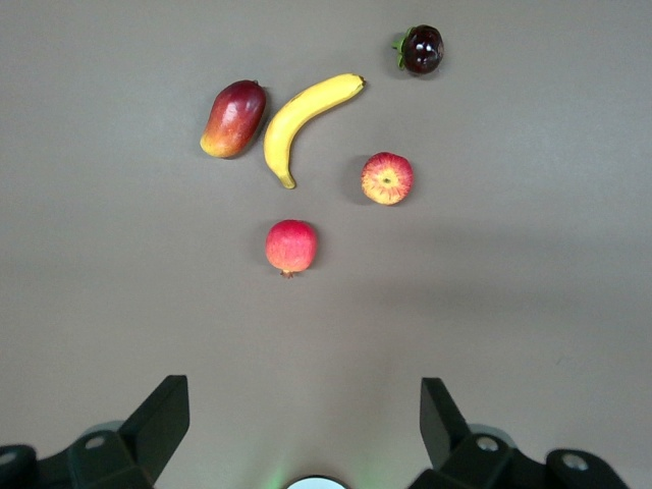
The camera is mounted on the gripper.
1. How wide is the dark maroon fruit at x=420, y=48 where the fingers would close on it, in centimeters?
6.1 cm.
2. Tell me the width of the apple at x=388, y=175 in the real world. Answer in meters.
0.073 m.
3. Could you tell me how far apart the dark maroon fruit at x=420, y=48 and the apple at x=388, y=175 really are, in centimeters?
17.3 cm.
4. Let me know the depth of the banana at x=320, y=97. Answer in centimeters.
55.5 cm.
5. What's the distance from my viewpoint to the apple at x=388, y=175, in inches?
21.5 in.
